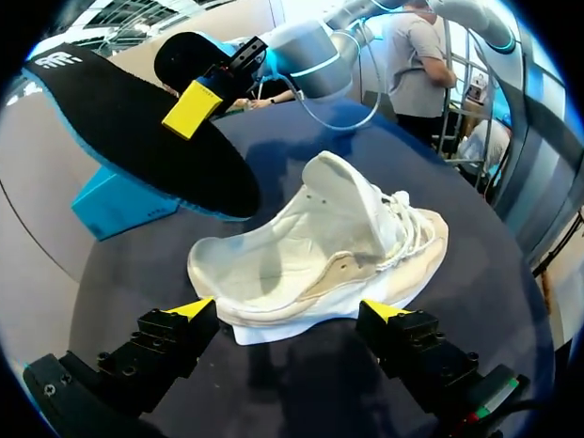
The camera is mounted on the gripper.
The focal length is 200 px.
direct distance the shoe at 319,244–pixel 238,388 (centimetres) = 18.4
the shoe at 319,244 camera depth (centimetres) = 20.5
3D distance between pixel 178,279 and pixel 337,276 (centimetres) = 24.5
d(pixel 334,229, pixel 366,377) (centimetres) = 16.1
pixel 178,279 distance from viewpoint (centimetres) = 25.5
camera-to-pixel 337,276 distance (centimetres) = 12.5
